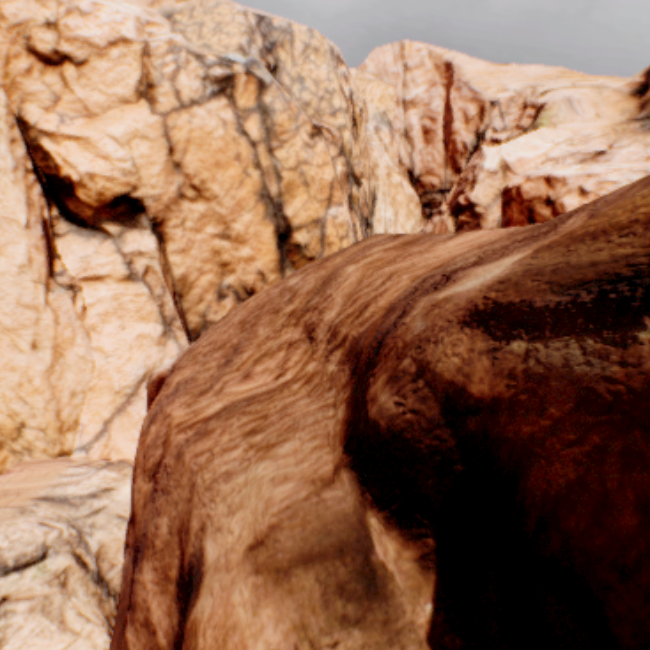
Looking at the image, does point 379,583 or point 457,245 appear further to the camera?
point 457,245

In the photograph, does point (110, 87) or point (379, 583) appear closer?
point (379, 583)

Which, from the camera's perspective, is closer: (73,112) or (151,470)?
(151,470)

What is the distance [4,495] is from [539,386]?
1729 centimetres

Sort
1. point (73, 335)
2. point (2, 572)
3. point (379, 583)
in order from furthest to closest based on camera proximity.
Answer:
point (73, 335), point (2, 572), point (379, 583)

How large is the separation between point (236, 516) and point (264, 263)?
83.5 ft

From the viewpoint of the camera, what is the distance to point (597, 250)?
10.5ft

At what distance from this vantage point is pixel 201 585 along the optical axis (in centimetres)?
444

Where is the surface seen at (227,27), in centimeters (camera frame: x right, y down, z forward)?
(-486, -1506, 2852)

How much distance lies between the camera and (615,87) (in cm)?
3652

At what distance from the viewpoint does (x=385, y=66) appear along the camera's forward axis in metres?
47.8

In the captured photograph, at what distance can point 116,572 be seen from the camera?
53.7ft

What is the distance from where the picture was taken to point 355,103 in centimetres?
3472

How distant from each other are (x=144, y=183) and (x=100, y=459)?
12.0m

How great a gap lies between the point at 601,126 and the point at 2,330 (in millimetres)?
34108

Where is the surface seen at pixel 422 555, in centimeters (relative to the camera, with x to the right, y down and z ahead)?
(63, 146, 362)

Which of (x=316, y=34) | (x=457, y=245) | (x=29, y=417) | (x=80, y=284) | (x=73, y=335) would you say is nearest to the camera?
(x=457, y=245)

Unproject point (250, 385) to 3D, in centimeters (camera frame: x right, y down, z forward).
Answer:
(-79, 64, 622)

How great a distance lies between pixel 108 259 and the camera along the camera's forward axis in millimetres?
24402

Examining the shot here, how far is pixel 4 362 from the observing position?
64.8 feet

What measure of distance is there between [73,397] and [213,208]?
1079cm

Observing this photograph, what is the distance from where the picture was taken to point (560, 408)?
253 cm

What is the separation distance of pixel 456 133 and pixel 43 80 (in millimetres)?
27950
